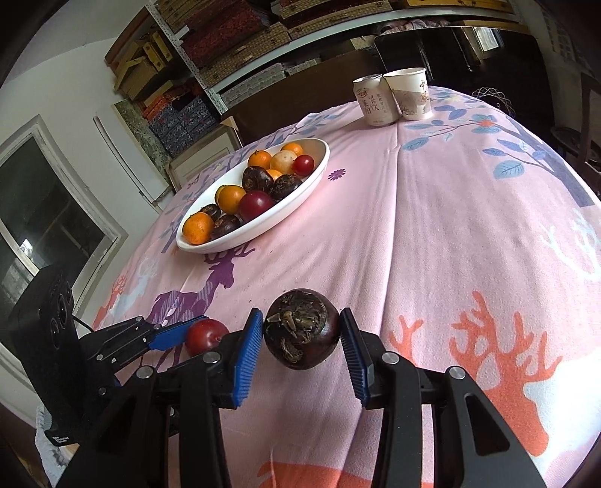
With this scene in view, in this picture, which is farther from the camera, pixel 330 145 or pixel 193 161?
pixel 193 161

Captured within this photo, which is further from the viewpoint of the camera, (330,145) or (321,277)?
(330,145)

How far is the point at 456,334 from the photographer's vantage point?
106 mm

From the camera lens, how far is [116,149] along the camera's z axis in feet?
3.407

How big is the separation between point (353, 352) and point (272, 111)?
127.9 centimetres

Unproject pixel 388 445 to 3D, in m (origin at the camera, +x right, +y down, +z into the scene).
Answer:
(0.021, 0.046, 0.039)

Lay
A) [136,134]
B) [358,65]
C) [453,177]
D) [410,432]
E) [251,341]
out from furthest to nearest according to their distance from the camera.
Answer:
[136,134], [358,65], [453,177], [251,341], [410,432]

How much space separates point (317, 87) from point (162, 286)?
1.114 meters

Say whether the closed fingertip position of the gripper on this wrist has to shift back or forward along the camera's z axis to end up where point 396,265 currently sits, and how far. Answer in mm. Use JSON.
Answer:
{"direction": "forward", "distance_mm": 28}

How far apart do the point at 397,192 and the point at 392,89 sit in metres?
0.227

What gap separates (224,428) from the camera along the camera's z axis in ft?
0.410

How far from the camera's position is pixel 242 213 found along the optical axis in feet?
0.838

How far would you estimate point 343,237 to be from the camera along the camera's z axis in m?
0.205

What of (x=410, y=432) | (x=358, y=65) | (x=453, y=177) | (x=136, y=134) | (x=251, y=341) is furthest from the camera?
(x=136, y=134)

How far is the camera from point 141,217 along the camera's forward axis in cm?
125.2

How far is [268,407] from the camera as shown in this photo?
0.127m

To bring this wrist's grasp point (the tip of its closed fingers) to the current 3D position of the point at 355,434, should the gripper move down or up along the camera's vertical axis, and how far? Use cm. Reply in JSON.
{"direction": "down", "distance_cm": 6.0}

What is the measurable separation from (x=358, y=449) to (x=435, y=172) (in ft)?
0.790

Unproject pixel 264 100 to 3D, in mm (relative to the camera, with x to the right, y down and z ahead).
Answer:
(-200, -833, 1022)

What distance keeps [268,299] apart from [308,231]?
3.19 inches

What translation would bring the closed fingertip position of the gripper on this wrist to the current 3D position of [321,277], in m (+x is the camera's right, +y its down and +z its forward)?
(0.014, -0.019, 0.057)

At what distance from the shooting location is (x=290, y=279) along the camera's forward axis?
0.202 meters

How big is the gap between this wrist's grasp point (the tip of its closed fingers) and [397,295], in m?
0.064

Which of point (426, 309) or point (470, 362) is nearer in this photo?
point (470, 362)

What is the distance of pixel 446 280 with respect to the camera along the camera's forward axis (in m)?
0.129

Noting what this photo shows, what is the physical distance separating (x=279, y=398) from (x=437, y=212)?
184 mm

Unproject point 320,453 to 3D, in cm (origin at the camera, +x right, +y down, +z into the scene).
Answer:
(1.1, 11.1, 9.4)
